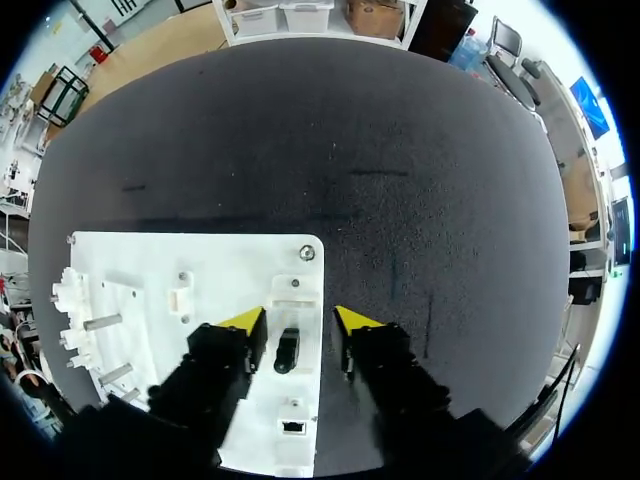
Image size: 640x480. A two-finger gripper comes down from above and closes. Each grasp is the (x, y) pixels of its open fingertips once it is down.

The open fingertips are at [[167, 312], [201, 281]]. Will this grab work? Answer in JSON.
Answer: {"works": true}

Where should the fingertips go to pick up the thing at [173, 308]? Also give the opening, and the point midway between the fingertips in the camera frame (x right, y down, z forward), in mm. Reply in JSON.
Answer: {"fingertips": [[166, 298], [202, 302]], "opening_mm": 32, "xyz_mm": [-85, 45, 121]}

